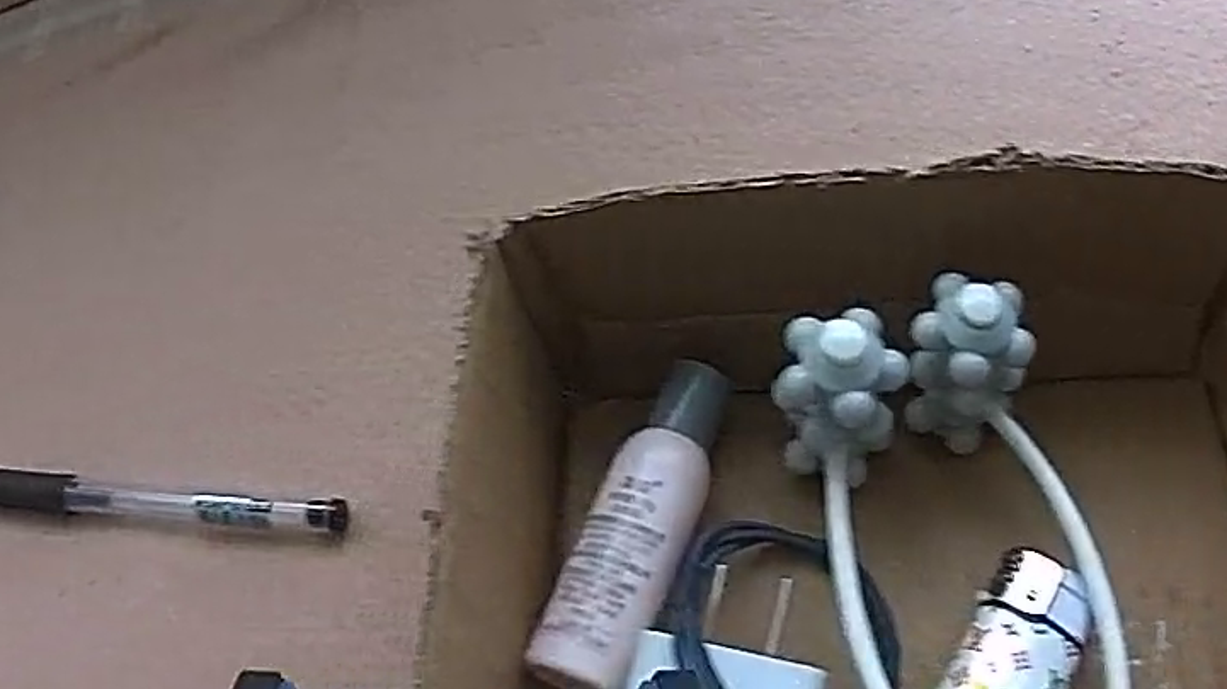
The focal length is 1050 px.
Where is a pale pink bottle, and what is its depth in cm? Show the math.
Location: (613, 582)
Endpoints: (590, 508), (684, 548)
Size in pixels = √((684 - 590)² + (548 - 508)²) = 102 px
Actual size ≈ 2.0 cm
Depth = focal length · actual size / size in pixels = 1050 · 2.0 / 102 = 20.6 cm
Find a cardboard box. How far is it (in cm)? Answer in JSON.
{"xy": [1209, 397], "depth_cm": 19.4}
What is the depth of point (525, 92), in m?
0.300
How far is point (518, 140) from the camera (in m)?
0.292
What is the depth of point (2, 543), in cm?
27.8
